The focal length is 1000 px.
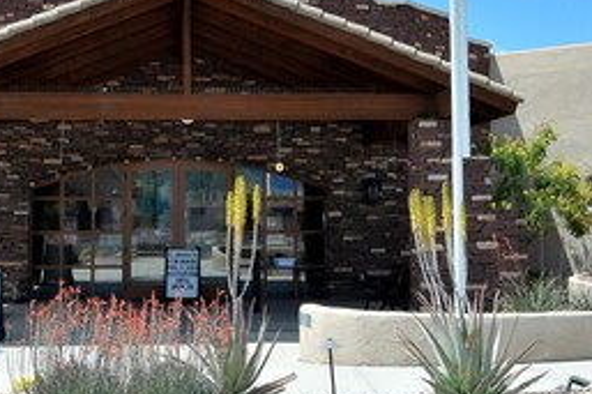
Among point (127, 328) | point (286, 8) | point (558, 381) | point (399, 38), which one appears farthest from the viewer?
point (399, 38)

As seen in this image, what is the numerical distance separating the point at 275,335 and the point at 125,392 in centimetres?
557

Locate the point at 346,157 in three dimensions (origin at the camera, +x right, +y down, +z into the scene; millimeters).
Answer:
(864, -695, 17430)

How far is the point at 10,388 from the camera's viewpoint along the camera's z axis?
9.41 metres

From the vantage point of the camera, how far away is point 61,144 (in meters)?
16.9

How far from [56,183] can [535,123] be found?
33.8 ft

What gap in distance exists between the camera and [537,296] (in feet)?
40.9

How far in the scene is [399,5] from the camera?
1823cm

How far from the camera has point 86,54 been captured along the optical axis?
48.2ft

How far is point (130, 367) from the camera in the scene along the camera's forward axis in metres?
7.68

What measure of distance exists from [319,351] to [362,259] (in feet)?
21.5

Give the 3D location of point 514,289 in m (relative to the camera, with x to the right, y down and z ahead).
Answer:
(2.72, 1.12, 12.93)

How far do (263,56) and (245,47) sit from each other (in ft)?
1.10

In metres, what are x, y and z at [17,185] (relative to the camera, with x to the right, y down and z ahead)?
(-4.77, -0.20, 16.90)

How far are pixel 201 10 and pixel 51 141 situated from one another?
14.4 ft

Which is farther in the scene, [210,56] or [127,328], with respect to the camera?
[210,56]

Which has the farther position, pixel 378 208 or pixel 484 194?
pixel 378 208

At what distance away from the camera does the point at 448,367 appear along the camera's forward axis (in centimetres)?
793

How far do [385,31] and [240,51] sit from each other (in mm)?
3735

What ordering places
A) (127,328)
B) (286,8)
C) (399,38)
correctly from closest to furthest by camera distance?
(127,328) → (286,8) → (399,38)

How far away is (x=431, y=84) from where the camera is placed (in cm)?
1318

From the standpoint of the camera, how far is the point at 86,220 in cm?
1704

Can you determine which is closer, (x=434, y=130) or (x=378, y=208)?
(x=434, y=130)
